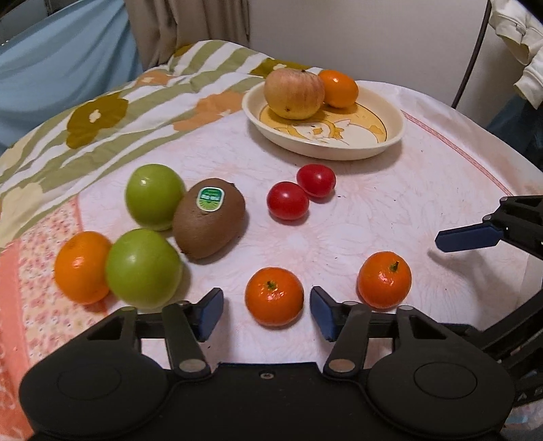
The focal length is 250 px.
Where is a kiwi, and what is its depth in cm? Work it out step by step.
Position in the image: (208, 218)
Opposite edges: (176, 243), (238, 191)
Size in the image = sqrt((238 - 176)^2 + (243 - 191)^2) = 81 px
Physical size ≈ 6.0 cm
Distance from the camera = focal length * physical size / size in the image = 250 * 6.0 / 81 = 18.5 cm
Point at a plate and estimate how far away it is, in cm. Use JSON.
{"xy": [360, 130], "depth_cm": 27.7}
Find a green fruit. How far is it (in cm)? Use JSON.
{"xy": [144, 268], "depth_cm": 14.0}
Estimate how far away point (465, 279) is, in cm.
16.9
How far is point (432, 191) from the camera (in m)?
0.23
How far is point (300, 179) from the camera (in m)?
0.21
